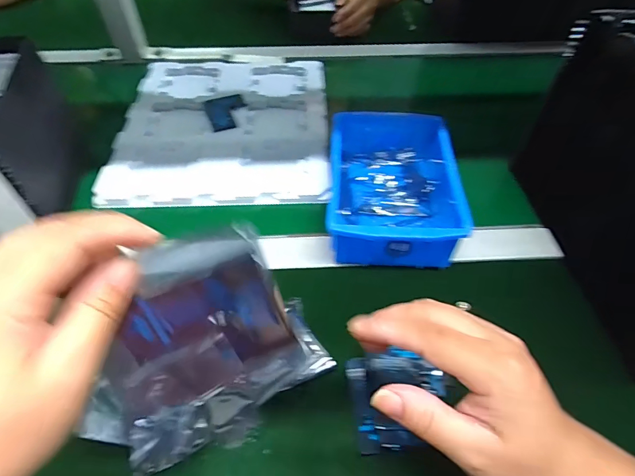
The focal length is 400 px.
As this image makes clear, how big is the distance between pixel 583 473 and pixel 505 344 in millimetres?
70

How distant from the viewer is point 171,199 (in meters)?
0.473

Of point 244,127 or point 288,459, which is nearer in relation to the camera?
point 288,459

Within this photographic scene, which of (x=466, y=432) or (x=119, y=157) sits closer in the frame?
(x=466, y=432)

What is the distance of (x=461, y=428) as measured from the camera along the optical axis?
18.8cm

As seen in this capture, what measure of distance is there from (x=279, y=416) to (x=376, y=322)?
0.161 meters

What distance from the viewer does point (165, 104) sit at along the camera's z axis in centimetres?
60.4

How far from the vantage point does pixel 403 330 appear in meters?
0.206

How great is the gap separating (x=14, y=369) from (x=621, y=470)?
10.97 inches

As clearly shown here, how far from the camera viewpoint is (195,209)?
1.568 feet

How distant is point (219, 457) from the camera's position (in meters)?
0.305

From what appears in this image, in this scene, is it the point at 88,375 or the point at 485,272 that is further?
the point at 485,272

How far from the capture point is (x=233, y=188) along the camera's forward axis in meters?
0.489

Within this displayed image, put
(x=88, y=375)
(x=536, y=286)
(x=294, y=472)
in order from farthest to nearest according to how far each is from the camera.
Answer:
(x=536, y=286) > (x=294, y=472) > (x=88, y=375)

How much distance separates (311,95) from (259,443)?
1.576 ft

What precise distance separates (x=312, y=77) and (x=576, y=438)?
59.7 centimetres

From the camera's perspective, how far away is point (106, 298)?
172mm

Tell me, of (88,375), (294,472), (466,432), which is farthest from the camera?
(294,472)

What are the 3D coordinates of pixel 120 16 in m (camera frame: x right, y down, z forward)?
(-0.318, -0.359, 0.651)

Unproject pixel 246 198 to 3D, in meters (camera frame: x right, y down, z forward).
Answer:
(-0.085, -0.048, 0.484)

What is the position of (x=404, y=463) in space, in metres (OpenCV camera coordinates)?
(0.064, 0.167, 0.298)

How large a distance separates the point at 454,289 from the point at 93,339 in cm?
37.9

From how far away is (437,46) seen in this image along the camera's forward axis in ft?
2.495
